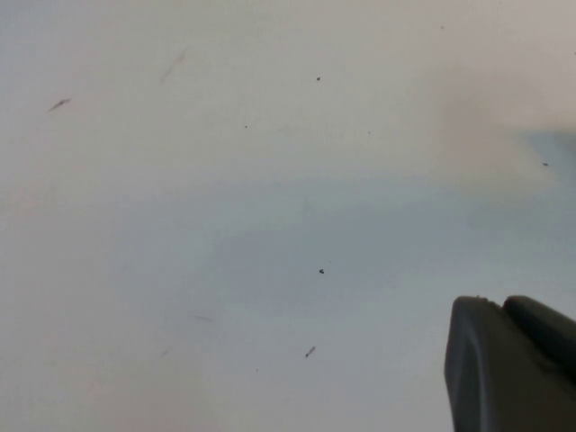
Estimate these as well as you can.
Prompt: The spot at pixel [535, 140] is it farther from camera than the spot at pixel [395, 353]?
Response: Yep

Prompt: Do you think the spot at pixel [165, 283] or the spot at pixel [94, 172] is closer to the camera? Tell me briefly.
Response: The spot at pixel [165, 283].

Prompt: Distance, the spot at pixel [535, 140] to the spot at pixel [395, 353]? Answer in centimetres. Tell me briefly.
Response: About 19.7 centimetres apart.

